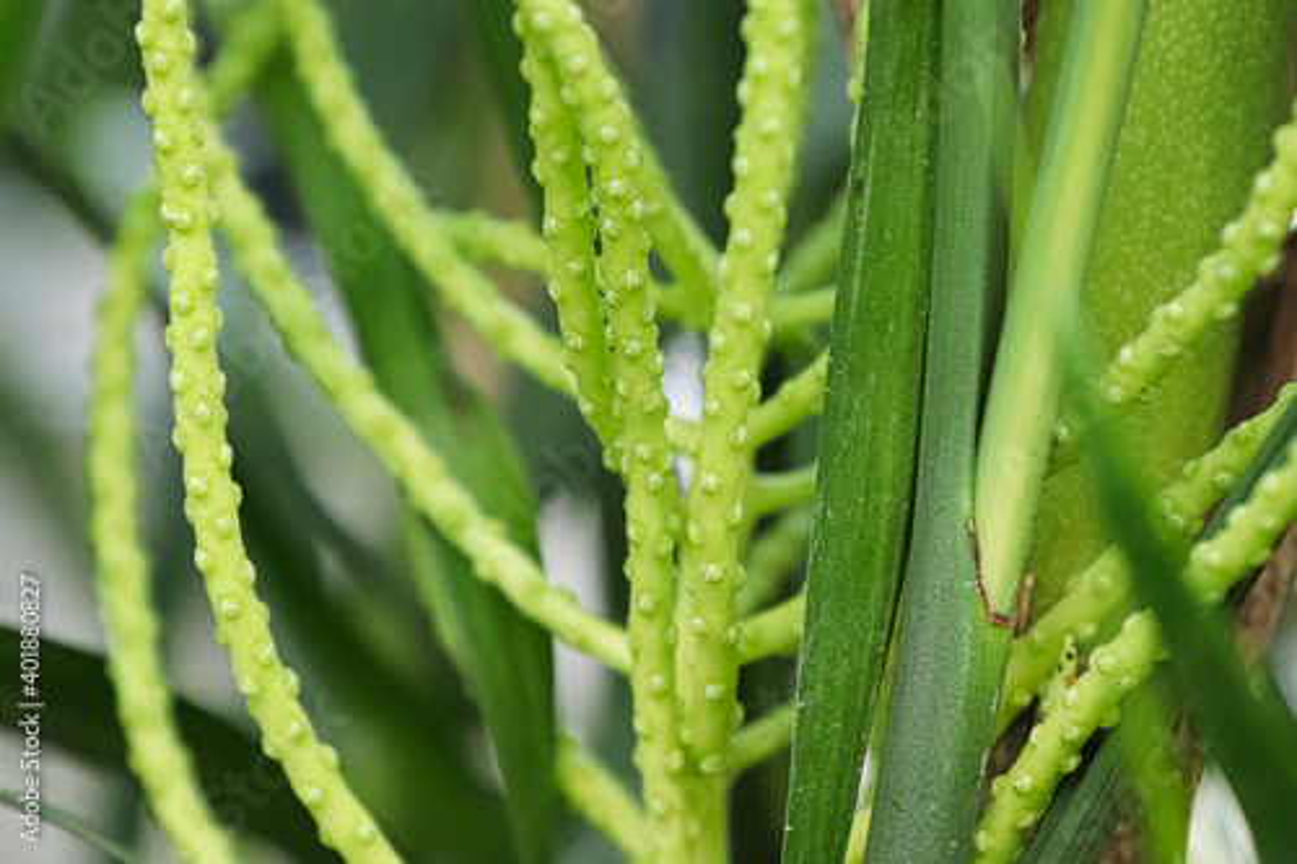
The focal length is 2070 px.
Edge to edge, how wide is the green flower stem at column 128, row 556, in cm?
0.6 cm or so.
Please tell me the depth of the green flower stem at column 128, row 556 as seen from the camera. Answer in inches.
It's 11.2 in away.
